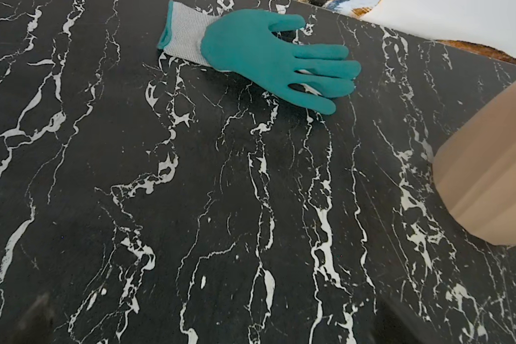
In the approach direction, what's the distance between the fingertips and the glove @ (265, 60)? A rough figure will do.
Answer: 284 millimeters.
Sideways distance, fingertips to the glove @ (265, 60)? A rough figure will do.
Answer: 52 millimeters right.
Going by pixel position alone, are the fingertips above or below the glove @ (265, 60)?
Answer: Below.
